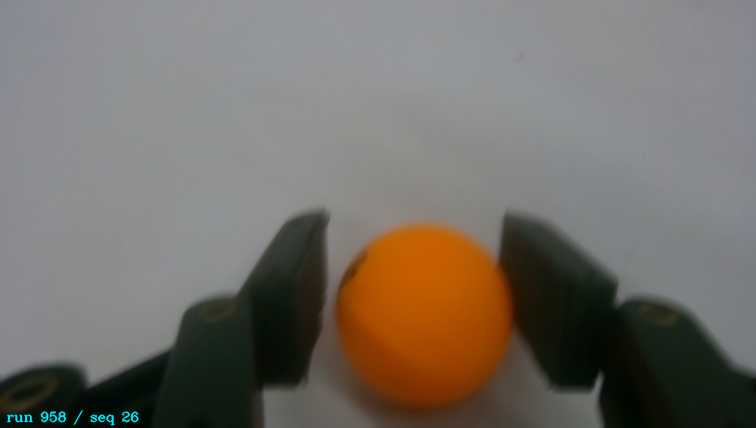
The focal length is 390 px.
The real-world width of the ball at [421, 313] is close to 37 millimeters.
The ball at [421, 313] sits 76 millimeters from the camera.
